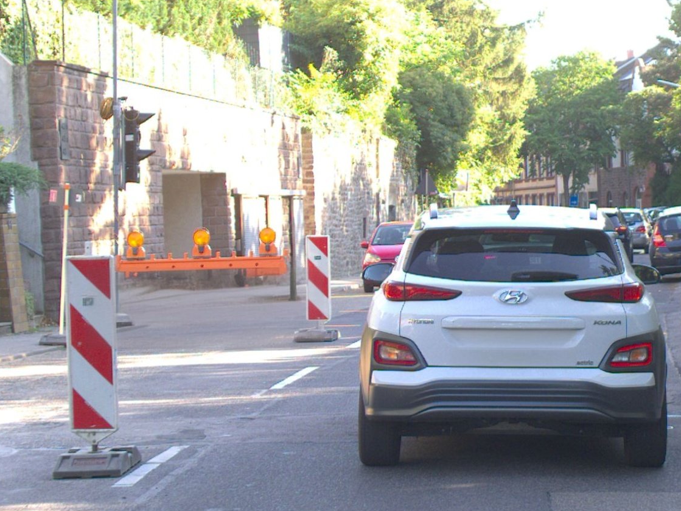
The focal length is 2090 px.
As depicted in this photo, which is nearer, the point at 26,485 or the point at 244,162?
the point at 26,485

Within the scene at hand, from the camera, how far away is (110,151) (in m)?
32.5

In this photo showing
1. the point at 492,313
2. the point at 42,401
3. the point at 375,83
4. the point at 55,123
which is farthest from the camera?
the point at 375,83

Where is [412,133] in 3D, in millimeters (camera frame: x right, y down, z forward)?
(2247, -3760, 64441)

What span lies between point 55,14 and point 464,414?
75.5 feet

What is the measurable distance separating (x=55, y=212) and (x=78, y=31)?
4.41 m

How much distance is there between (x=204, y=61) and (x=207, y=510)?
32105 millimetres

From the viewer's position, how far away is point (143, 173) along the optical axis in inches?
1258

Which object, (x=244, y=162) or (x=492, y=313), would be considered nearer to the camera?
(x=492, y=313)

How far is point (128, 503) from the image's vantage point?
1120 cm

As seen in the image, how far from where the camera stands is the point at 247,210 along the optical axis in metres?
41.7

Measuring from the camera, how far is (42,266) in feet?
101

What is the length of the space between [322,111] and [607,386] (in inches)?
1591

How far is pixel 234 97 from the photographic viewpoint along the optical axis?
134 feet

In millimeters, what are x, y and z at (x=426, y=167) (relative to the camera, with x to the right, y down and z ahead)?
(2731, -2785, 66033)

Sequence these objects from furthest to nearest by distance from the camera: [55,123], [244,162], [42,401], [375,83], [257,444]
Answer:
[375,83], [244,162], [55,123], [42,401], [257,444]

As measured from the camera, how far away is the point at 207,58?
42.8 meters

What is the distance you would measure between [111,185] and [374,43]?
23.9 meters

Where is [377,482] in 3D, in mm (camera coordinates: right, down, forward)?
(205, 1265, 11704)

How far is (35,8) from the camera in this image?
32.4 m

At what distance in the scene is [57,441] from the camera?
14.3 m

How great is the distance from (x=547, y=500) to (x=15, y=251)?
60.6 feet

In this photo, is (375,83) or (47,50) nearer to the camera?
(47,50)
